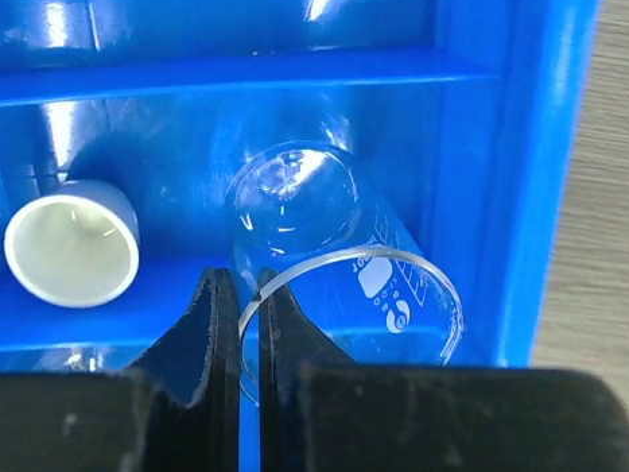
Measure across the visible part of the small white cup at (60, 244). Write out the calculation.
True size ≈ 4.6 cm
Endpoints: (4, 244), (139, 244)
Apparent size = 139 − 4 = 135 px
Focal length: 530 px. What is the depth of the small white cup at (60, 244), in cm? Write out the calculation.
Distance from the camera = focal length × true size / apparent size = 530 × 4.6 / 135 = 18.1 cm
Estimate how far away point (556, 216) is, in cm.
13.3
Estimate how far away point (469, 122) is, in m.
0.163
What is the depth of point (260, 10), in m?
0.189
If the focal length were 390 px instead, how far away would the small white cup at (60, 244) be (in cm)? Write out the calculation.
Distance from the camera = focal length × true size / apparent size = 390 × 4.6 / 135 = 13.3 cm
